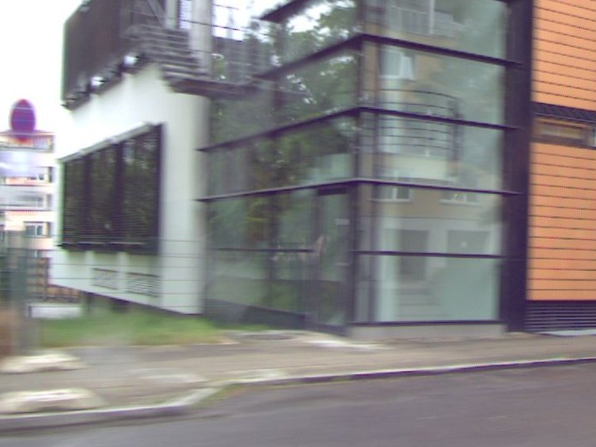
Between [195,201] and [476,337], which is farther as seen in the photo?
[195,201]

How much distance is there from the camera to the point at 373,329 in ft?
42.2

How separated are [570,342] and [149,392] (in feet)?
23.4

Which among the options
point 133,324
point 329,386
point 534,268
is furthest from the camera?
point 534,268

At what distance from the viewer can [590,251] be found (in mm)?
15007

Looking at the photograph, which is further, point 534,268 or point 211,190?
point 211,190

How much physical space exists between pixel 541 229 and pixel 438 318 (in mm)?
2668

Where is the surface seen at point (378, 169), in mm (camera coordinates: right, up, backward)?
(1324, 840, -13581)

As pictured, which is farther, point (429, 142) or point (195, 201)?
point (195, 201)

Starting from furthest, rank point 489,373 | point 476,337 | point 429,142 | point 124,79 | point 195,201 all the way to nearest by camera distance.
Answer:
point 124,79, point 195,201, point 429,142, point 476,337, point 489,373

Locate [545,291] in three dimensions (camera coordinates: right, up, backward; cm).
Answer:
(437, -115, -1451)

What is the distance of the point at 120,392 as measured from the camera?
853 centimetres

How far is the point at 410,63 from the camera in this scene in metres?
16.6

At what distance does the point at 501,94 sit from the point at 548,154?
339 cm

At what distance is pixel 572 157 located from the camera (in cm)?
1477

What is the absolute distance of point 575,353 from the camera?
11.6 meters

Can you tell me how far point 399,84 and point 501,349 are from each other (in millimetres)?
6756

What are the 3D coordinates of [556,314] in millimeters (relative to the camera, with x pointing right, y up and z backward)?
(4641, -1566, -14743)

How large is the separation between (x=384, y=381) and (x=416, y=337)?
326 cm

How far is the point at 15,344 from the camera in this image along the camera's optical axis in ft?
32.3

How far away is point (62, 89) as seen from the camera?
28.8 metres

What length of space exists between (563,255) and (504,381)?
5.45 metres

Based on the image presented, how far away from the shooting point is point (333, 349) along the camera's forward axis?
38.6 ft
